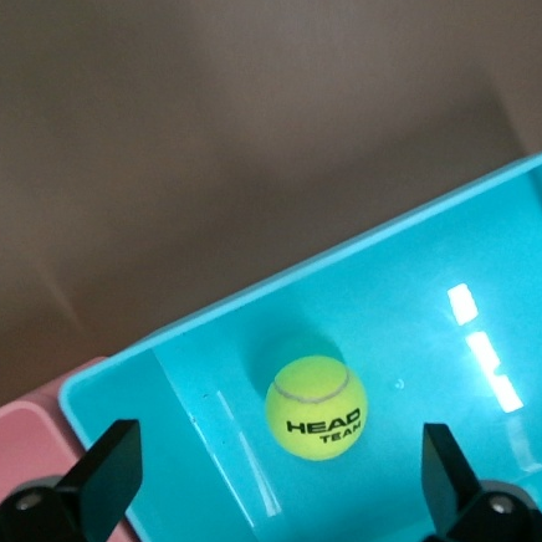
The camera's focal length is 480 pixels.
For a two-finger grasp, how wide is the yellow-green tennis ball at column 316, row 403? about 6.1 cm
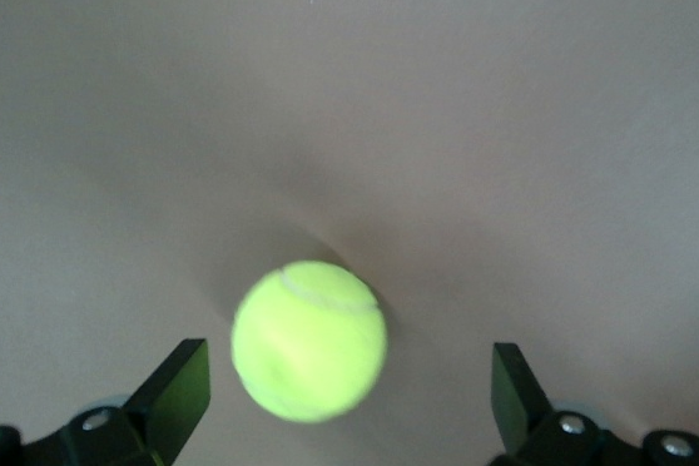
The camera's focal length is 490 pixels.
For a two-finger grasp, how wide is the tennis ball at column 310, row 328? about 6.4 cm
